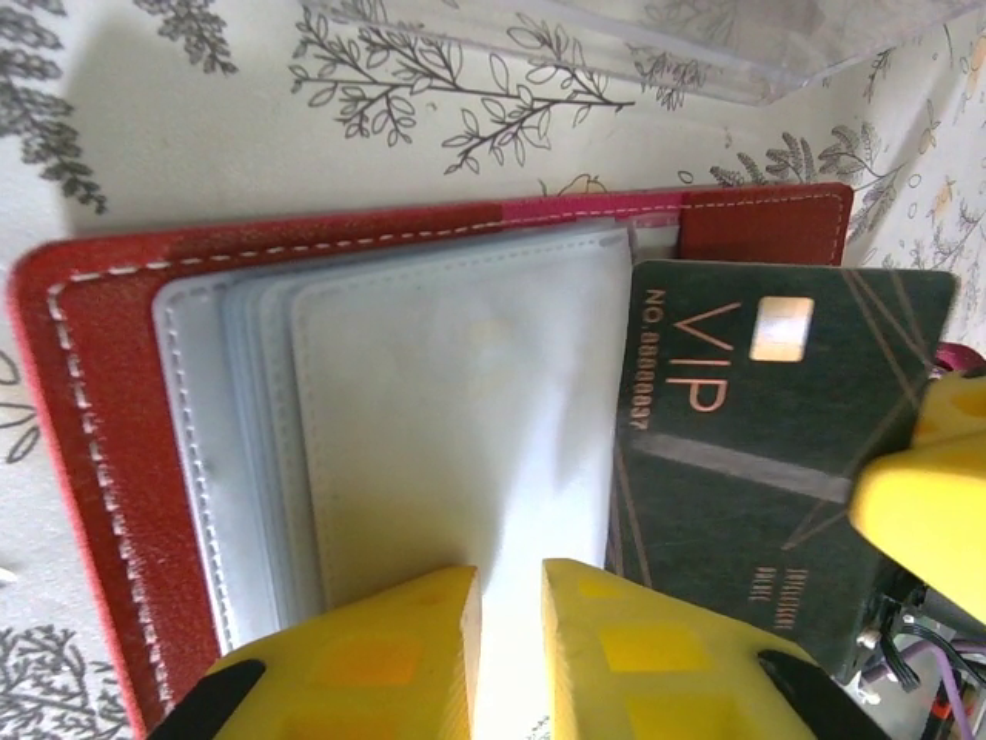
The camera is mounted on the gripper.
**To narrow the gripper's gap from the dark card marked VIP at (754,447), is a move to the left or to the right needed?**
Right

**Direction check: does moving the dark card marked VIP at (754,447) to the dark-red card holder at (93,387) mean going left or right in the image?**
Left

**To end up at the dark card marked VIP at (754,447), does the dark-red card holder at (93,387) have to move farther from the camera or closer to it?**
Farther

